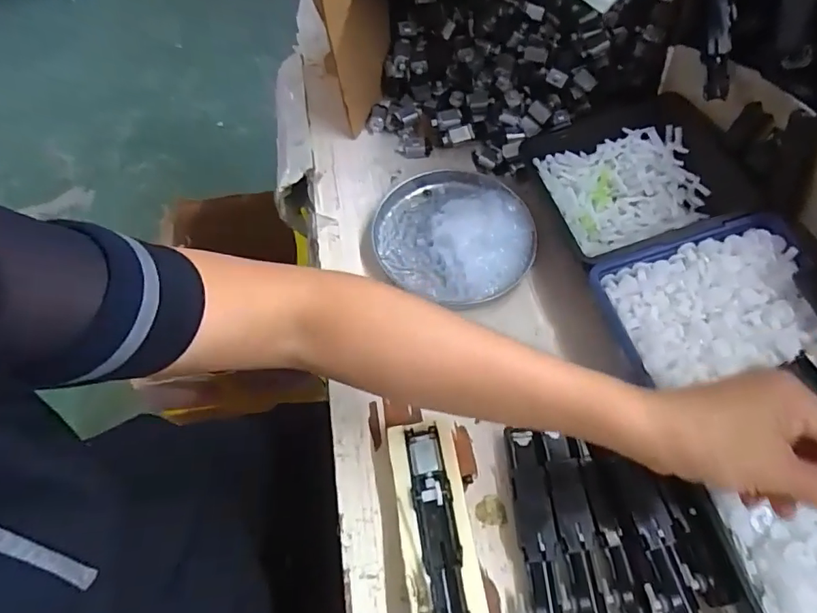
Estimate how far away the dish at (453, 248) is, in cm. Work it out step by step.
Edge pixels: (371, 240), (537, 240)
Real size: about 15.1 cm
Size in pixels = 537 - 371 = 166 px
Focal length: about 500 px
Distance from the camera = focal length * real size / size in pixels = 500 * 15.1 / 166 = 45.5 cm
